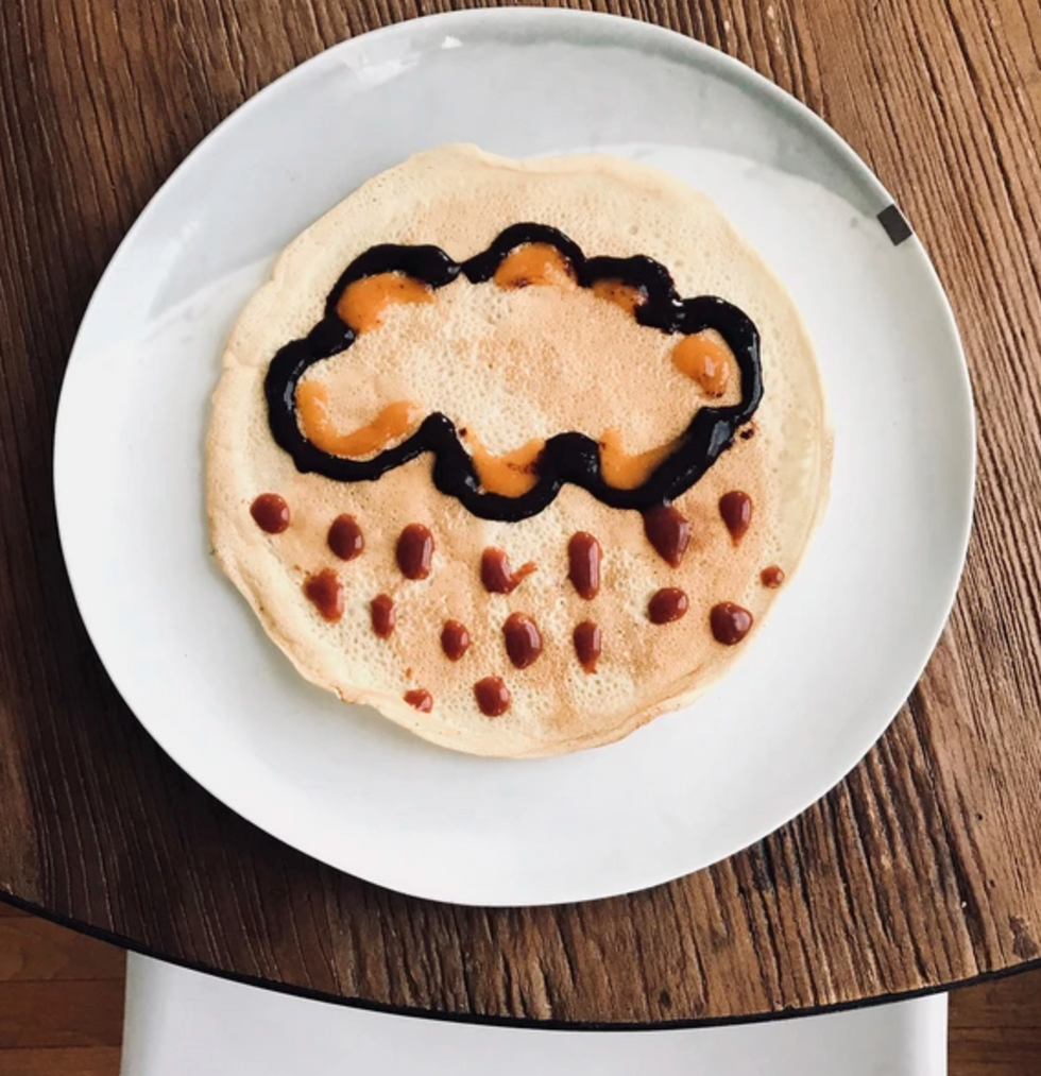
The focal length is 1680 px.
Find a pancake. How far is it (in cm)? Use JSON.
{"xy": [516, 446], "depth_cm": 49.9}
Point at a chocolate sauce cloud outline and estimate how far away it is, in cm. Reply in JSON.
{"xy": [561, 447], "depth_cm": 49.9}
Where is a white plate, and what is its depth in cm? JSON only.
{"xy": [358, 751], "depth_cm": 49.5}
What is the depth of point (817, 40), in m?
0.509
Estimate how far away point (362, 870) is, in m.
0.483
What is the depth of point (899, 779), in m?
0.508
